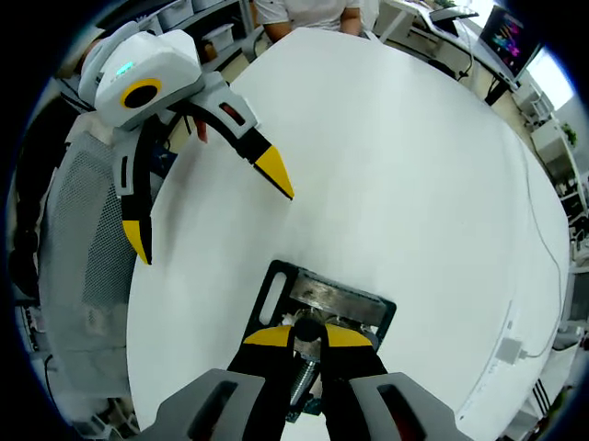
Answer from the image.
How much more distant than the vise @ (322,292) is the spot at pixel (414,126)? 71 mm
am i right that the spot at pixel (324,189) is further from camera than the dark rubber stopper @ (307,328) yes
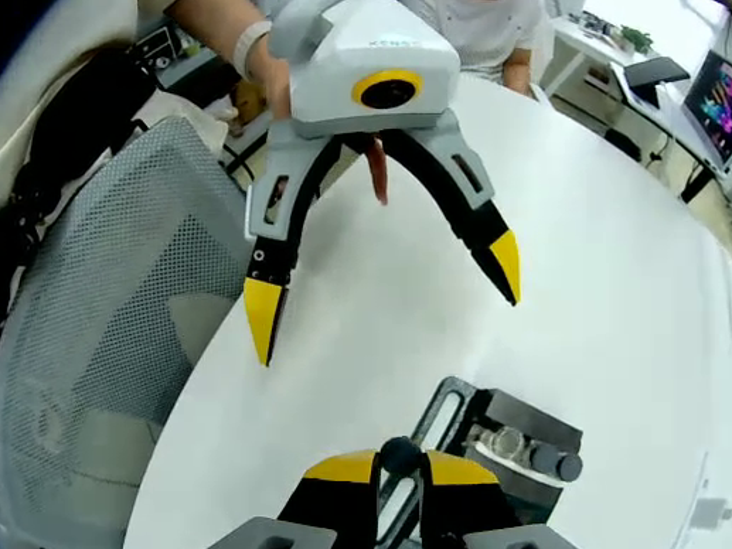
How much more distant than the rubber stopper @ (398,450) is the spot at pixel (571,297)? 129 mm
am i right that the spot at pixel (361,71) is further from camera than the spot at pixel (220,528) no
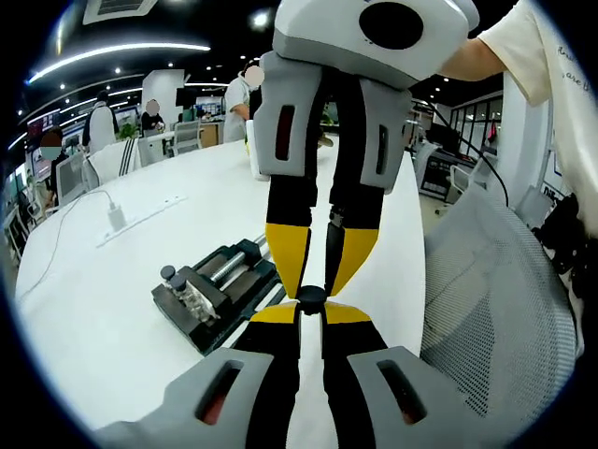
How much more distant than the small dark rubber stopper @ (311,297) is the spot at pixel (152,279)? 113 mm
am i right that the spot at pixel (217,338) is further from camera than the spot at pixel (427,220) no
